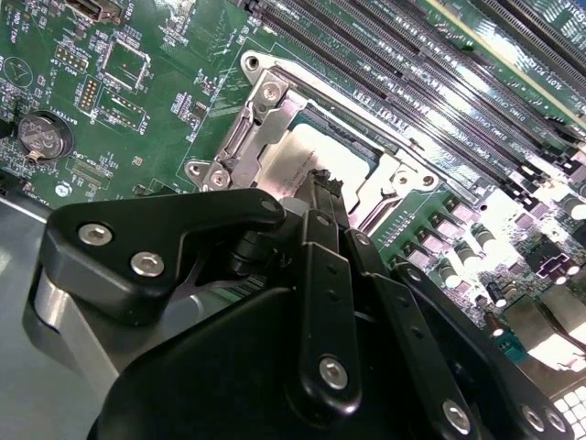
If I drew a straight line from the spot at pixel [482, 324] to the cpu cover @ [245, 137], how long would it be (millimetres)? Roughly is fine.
~171 mm
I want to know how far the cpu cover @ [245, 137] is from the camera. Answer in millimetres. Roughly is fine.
~157 mm
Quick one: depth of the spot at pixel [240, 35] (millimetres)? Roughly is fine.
~143 mm
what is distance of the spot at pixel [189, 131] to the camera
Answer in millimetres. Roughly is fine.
~163 mm
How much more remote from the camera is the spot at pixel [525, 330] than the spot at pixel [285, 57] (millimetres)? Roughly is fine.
~40 mm
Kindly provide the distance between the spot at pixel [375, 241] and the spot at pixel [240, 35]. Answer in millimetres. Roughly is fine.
~114 mm
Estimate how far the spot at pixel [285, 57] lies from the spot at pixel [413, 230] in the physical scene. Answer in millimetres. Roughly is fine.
~102 mm
